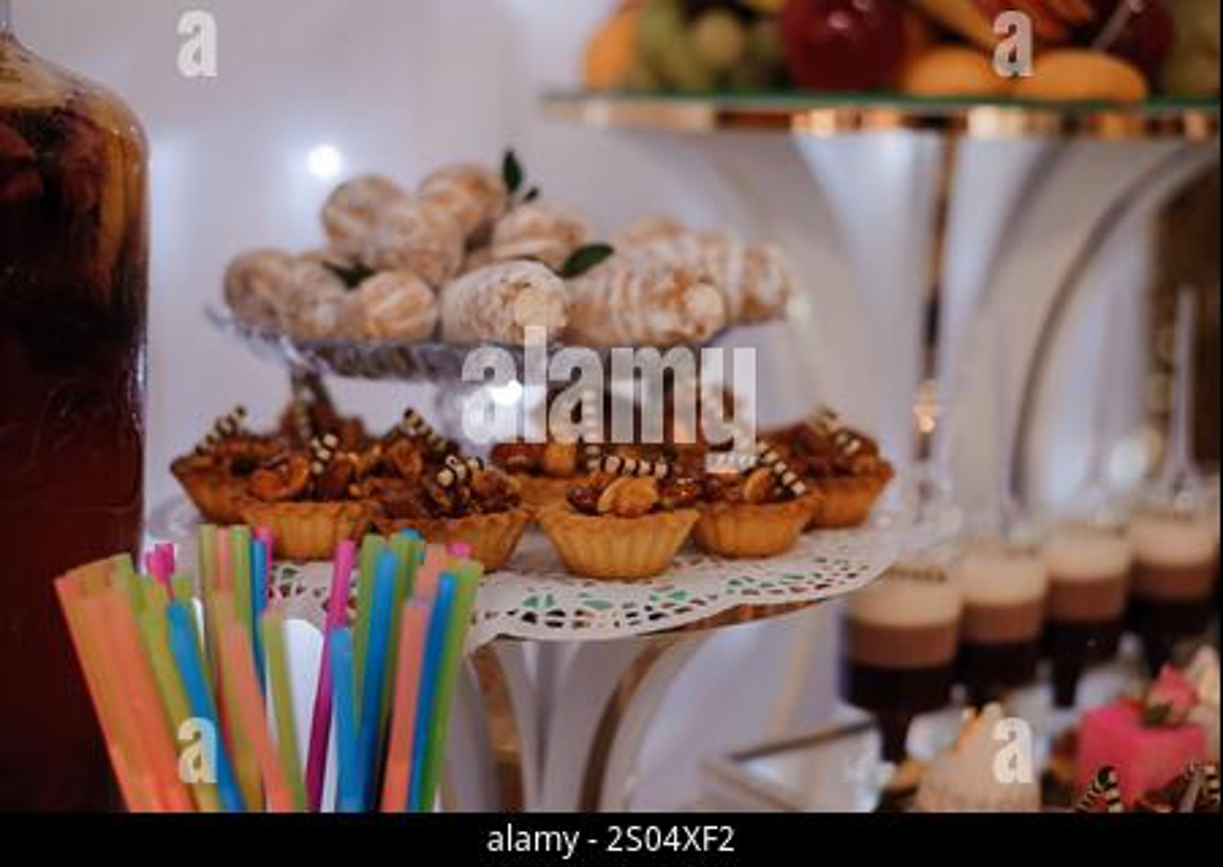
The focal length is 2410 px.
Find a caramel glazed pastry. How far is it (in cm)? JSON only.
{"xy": [335, 485], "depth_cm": 100.0}
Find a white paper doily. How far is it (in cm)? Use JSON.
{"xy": [612, 602], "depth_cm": 95.5}
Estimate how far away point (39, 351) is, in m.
0.917
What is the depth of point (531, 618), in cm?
94.6
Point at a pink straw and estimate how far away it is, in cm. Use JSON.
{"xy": [327, 675], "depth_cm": 87.6}
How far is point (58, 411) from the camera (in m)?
0.927
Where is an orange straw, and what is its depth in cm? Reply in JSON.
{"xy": [101, 691], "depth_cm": 82.9}
